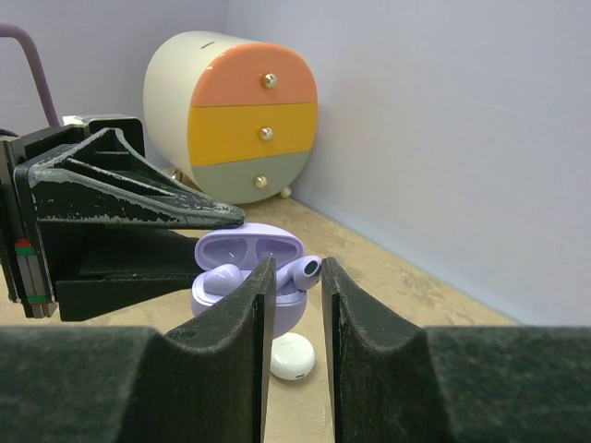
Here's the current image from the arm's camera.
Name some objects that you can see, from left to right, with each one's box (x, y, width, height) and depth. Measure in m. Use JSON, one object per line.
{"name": "colorful cylindrical drawer box", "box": [143, 31, 175, 173], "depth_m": 0.500}
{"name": "white round disc", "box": [271, 332, 44, 48], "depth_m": 0.347}

